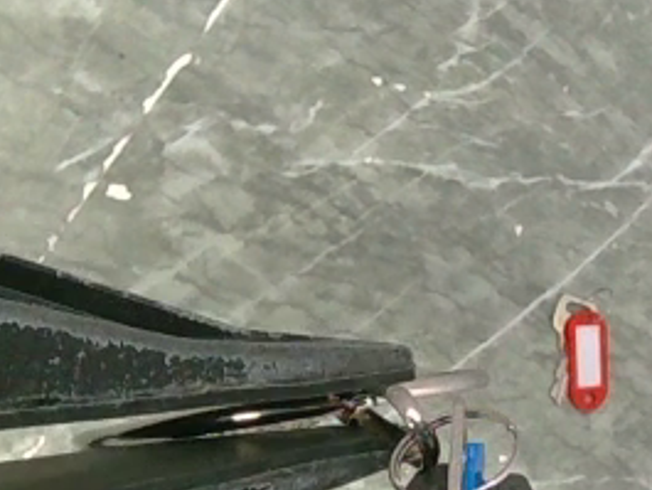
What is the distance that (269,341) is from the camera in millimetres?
143

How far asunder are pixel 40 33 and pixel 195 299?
0.114 metres

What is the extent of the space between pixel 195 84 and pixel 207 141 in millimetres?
23

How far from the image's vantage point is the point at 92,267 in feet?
1.303

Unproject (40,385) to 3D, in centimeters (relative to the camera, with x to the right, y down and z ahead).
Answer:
(-3.3, 1.7, 12.2)

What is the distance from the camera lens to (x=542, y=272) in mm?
458

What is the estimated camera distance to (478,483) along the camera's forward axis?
0.128 m

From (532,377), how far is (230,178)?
164 mm

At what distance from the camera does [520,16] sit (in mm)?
470

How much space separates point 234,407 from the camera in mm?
158

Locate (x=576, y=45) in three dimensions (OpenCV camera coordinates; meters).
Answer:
(0.124, -0.098, 0.478)

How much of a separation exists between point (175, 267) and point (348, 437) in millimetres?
264

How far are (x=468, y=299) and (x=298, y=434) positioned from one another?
0.978ft

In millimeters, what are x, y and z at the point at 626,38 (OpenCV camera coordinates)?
(152, -105, 488)

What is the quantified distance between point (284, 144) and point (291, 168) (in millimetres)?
11

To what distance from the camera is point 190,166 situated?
41.5cm

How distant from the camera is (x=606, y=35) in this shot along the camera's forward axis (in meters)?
0.484

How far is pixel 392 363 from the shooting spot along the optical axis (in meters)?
0.155
